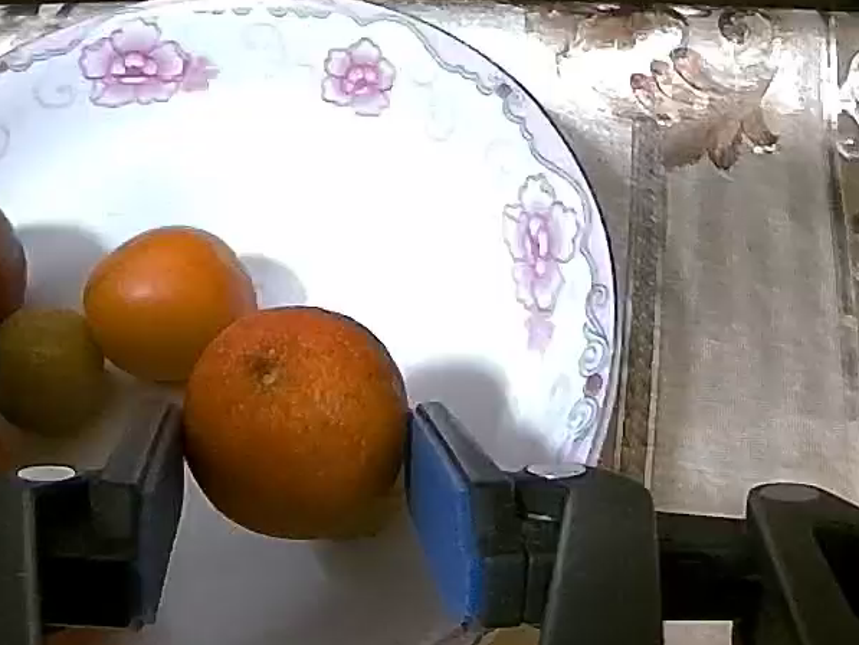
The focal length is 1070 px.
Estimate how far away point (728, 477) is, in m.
0.18
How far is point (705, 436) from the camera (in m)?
0.19
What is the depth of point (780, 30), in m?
0.24
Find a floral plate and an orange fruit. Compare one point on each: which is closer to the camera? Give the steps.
Floral plate: at (386, 182), depth ≈ 23.0 cm
Orange fruit: at (298, 402), depth ≈ 13.4 cm
Compare the depths: 13.4 < 23.0
Answer: orange fruit
